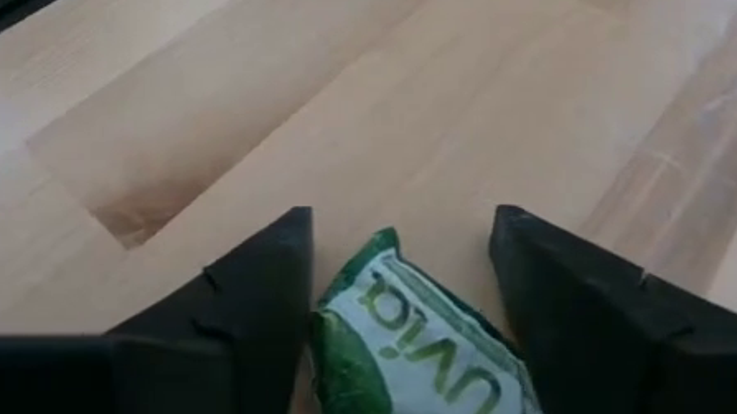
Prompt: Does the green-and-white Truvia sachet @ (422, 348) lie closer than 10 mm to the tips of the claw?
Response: nope

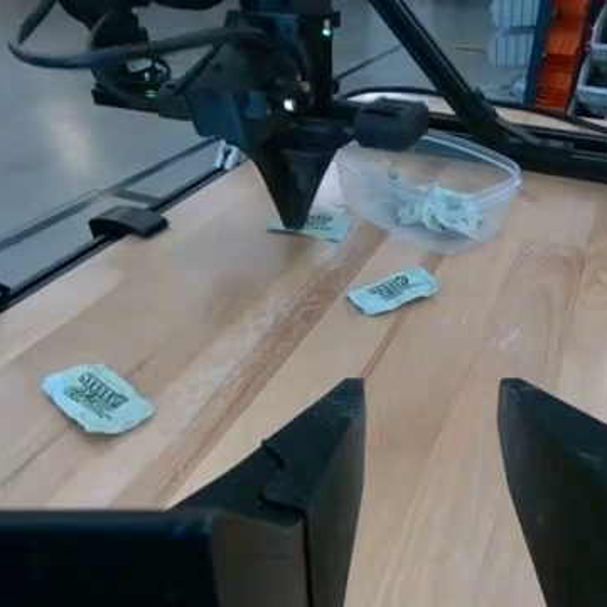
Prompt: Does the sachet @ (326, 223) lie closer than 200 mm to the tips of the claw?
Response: nope

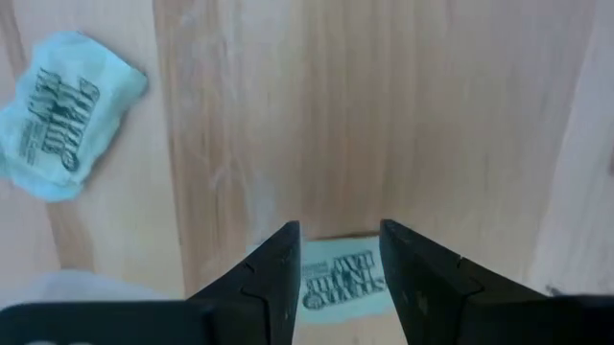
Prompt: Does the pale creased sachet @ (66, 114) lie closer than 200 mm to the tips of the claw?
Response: yep

